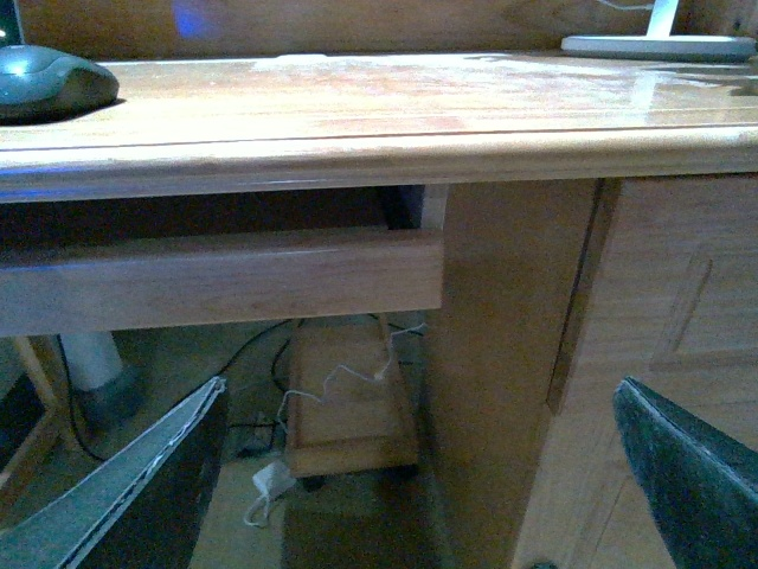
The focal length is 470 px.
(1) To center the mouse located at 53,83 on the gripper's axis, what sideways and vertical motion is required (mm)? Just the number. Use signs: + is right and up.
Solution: [-198, 38]
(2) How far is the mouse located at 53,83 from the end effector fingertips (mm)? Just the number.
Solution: 298
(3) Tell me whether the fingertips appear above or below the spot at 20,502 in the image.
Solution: above
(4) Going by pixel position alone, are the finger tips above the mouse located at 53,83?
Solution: no
